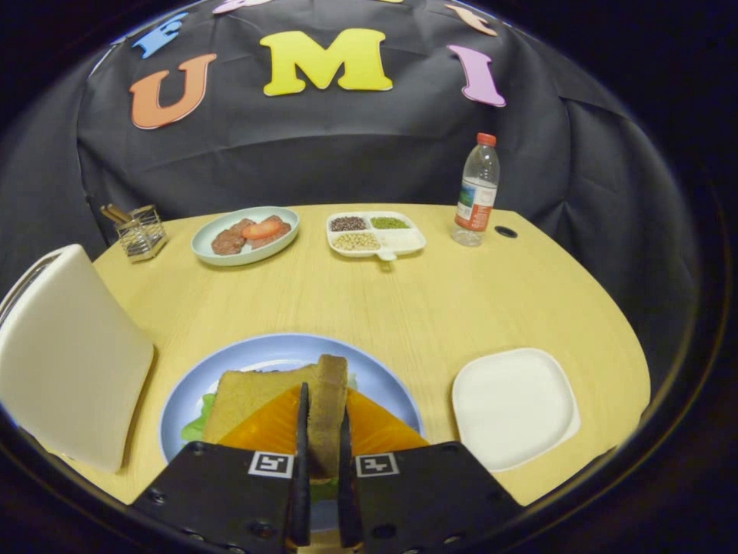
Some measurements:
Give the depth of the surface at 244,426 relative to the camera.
approximately 3 inches
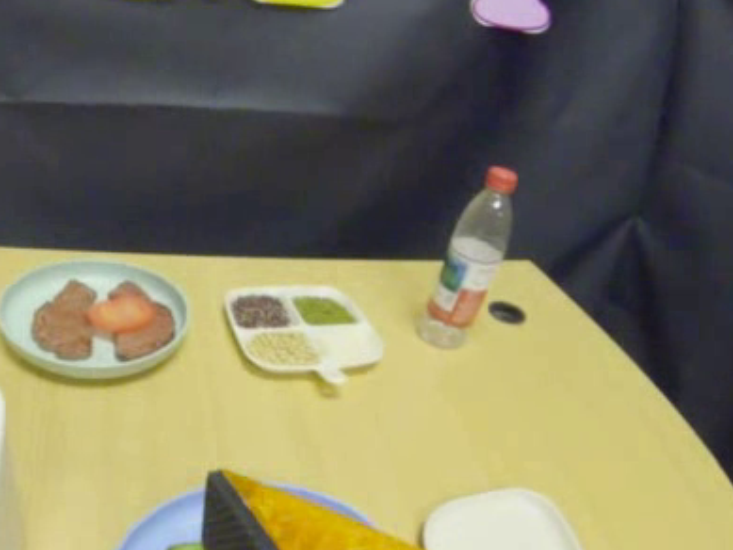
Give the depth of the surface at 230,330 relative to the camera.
approximately 26 inches
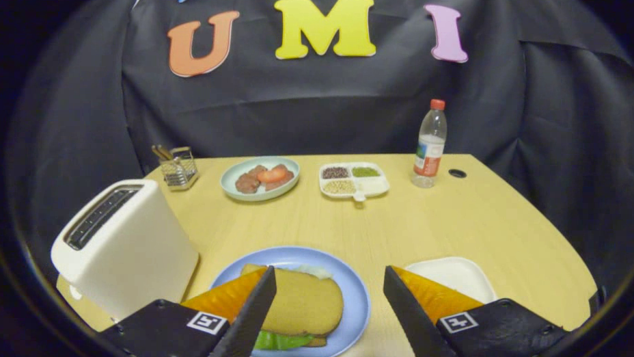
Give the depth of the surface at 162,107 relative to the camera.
approximately 27 inches
